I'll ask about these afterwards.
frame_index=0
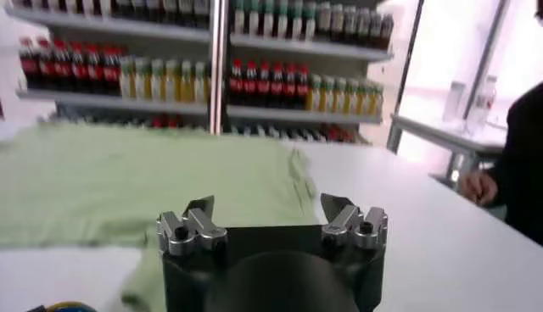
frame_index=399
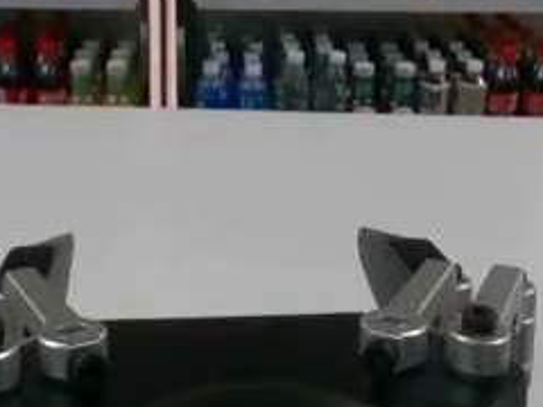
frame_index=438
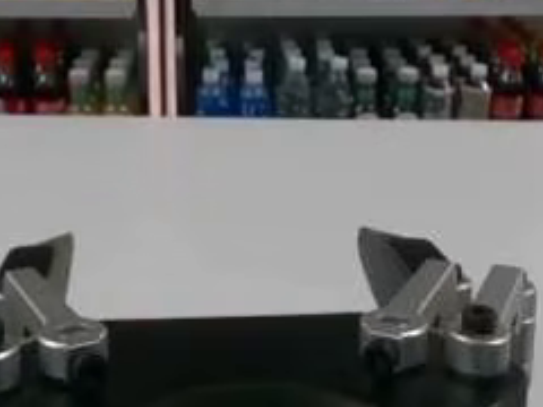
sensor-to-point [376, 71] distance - 5.1 ft.
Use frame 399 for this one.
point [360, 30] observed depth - 5.3 ft.
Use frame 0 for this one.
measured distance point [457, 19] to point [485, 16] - 0.7 ft.
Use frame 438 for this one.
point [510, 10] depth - 4.5 ft.
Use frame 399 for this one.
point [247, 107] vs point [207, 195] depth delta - 3.1 ft.
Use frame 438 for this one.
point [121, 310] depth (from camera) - 1.2 ft.
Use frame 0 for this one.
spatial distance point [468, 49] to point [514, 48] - 1.2 ft.
